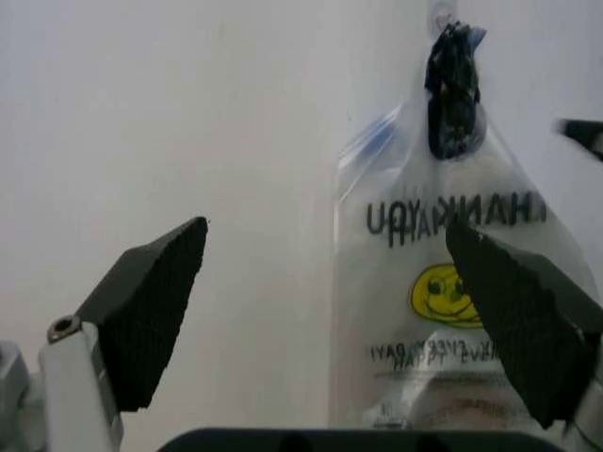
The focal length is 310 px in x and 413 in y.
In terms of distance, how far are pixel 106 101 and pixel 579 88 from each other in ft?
2.111

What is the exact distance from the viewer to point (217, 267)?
403 mm

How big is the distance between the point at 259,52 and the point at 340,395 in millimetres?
346

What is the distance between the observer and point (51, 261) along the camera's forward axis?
14.71 inches

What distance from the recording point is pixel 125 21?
0.349 metres

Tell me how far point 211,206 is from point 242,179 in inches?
1.88

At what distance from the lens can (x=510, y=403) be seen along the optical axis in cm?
40.7

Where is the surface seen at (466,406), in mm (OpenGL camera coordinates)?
(228, -181, -411)

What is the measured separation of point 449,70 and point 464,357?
27.9cm

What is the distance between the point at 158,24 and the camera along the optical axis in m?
0.354

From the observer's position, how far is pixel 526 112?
0.436 m

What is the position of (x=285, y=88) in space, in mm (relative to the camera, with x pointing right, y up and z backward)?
(-17, 132, -385)

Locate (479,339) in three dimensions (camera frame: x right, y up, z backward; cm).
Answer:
(24.0, -11.1, -40.4)

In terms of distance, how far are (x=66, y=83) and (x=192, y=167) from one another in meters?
0.155

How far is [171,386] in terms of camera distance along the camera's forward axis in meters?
0.418

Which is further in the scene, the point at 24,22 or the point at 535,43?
the point at 535,43

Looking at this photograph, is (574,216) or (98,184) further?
(574,216)

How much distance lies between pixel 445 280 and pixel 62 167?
0.493 meters

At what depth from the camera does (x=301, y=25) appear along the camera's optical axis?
377mm

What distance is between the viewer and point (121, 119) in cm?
36.3

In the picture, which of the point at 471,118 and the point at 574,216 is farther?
the point at 574,216
